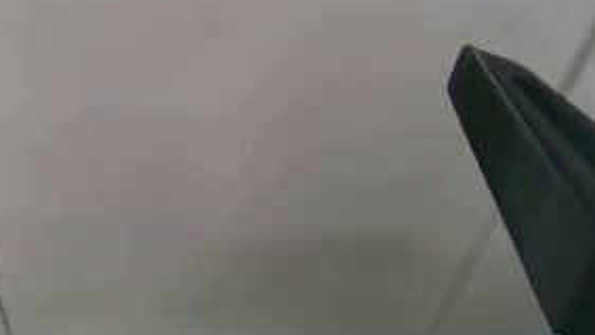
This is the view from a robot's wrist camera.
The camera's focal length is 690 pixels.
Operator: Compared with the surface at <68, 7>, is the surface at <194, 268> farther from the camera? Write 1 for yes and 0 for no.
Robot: 1
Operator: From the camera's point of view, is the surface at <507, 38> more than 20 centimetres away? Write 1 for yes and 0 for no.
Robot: 1
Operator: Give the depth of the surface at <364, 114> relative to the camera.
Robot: From the lens, the surface at <364, 114> is about 46.1 centimetres away.
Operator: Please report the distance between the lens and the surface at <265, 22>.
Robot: In this image, the depth of the surface at <265, 22> is roughly 38.5 centimetres.
